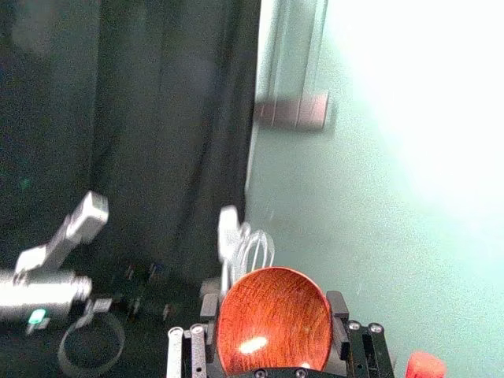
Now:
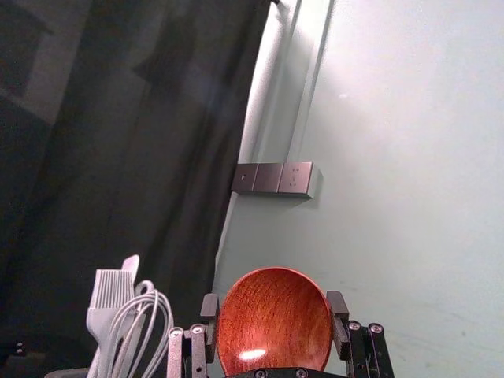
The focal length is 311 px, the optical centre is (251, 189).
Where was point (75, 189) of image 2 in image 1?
[123, 138]
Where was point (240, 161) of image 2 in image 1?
[259, 93]
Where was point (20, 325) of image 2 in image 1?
[107, 249]
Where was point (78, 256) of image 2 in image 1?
[137, 193]
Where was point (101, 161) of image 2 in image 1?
[140, 110]
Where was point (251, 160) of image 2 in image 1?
[269, 91]
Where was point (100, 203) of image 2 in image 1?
[146, 148]
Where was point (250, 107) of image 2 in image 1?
[262, 34]
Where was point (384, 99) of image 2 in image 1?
[396, 28]
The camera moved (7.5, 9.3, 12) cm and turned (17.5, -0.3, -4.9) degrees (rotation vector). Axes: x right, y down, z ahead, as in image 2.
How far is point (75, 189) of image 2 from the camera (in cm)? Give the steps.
Match in image 1: (123, 138)
Lens distortion: small
Corrected for the turn = (123, 138) rotated by (-17.5, 0.3, 4.9) degrees = (127, 223)
Parallax in x = 127 - 75 = 52 px
Pixels from centre = 127 - 251 = -124 px
Depth = (focal length * move right - pixels from centre * move ahead) / parallax = (311 * 7.5 - (-124) * 12) / 52 = (2332.5 - (-1488)) / 52 = 3820.5 / 52 = 73.5 cm
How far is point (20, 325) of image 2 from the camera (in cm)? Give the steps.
Match in image 1: (107, 249)
Lens distortion: small
Corrected for the turn = (107, 249) rotated by (-17.5, 0.3, 4.9) degrees = (84, 342)
Parallax in x = 84 - 20 = 64 px
Pixels from centre = 84 - 251 = -167 px
Depth = (focal length * move right - pixels from centre * move ahead) / parallax = (311 * 7.5 - (-167) * 12) / 64 = (2332.5 - (-2004)) / 64 = 4336.5 / 64 = 67.8 cm
